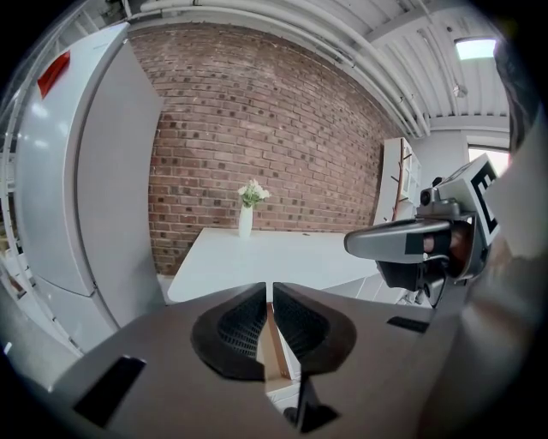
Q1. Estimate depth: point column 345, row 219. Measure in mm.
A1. about 1231 mm

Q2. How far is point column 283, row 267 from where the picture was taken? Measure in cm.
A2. about 49.7 cm

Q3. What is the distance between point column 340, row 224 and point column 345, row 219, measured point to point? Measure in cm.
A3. about 8.7 cm

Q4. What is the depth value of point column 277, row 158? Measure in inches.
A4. about 33.8 in

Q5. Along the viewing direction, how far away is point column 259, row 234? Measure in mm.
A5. about 842 mm

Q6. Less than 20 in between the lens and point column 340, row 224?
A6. no

